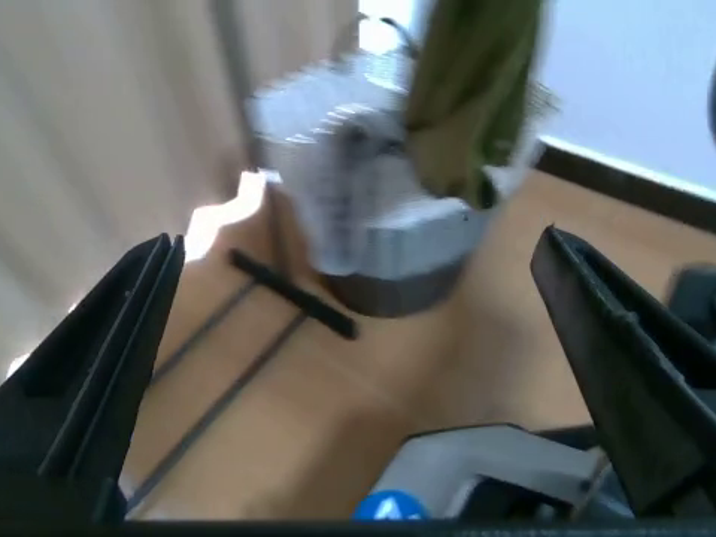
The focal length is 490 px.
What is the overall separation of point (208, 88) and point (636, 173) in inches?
40.09

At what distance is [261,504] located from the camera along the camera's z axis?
842 millimetres

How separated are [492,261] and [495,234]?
8.6cm

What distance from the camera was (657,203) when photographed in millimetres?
1230

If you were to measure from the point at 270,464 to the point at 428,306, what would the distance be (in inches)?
17.58

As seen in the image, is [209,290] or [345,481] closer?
[345,481]

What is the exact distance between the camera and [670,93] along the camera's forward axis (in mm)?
1115

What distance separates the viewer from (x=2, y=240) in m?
0.785

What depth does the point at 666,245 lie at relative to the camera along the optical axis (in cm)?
120.3

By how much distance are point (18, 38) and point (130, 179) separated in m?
0.318

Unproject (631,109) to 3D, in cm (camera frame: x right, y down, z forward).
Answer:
(63.0, -36.9, 118.0)

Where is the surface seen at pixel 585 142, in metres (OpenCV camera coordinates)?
(0.577, -0.324, 1.298)

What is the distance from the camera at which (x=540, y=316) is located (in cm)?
106.4

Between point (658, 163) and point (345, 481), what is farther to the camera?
point (658, 163)

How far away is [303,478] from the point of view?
2.824 feet

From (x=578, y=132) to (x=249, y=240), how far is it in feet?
2.882

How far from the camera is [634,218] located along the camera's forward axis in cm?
125.0

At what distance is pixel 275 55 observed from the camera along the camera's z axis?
3.669 feet

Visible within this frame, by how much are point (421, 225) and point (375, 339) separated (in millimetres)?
301

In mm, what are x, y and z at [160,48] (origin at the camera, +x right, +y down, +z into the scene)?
(-361, -402, 864)
